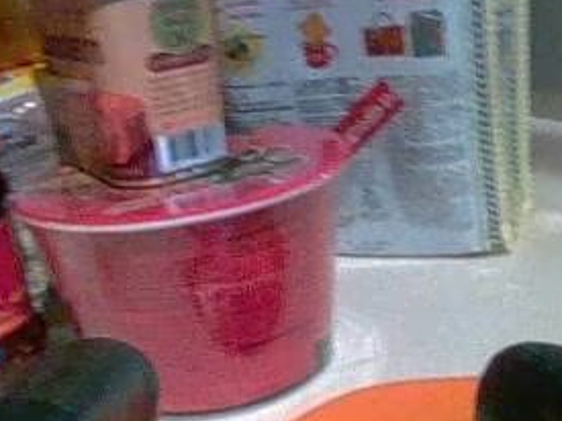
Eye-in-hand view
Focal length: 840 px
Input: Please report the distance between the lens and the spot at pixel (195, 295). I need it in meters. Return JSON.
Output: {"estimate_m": 0.286}
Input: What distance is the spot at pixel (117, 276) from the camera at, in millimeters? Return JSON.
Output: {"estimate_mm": 284}
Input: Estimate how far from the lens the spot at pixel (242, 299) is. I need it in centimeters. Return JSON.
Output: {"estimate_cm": 29.3}
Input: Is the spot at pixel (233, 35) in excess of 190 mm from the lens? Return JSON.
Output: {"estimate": true}
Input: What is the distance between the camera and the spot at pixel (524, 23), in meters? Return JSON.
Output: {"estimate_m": 0.425}
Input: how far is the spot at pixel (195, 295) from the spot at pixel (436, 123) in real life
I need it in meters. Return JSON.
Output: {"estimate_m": 0.159}
